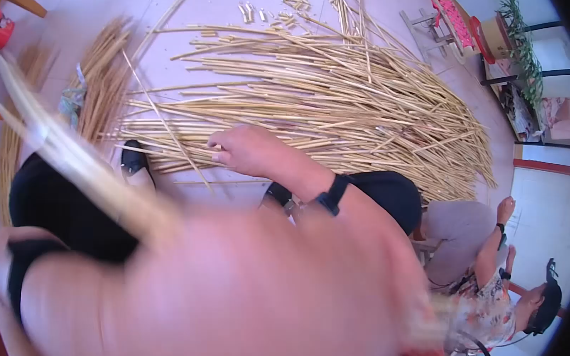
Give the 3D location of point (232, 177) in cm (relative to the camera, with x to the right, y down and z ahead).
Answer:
(-15.0, 0.0, 62.0)

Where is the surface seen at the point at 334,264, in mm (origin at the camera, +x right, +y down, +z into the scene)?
(94, 161, 377)

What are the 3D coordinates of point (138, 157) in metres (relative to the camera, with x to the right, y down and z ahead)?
(-0.407, -0.055, 0.508)

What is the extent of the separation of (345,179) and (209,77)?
0.491m

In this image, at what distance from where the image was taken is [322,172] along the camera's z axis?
292 mm

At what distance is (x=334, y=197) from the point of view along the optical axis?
28.5cm

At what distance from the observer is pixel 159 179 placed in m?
0.559

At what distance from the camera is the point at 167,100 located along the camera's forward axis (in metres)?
0.522

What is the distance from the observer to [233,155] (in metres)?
0.304

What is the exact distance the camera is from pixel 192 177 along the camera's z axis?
572 mm

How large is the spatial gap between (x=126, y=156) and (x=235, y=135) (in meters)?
0.421

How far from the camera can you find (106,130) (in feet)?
1.538

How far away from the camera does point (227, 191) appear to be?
628 millimetres

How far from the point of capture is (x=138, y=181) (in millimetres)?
510
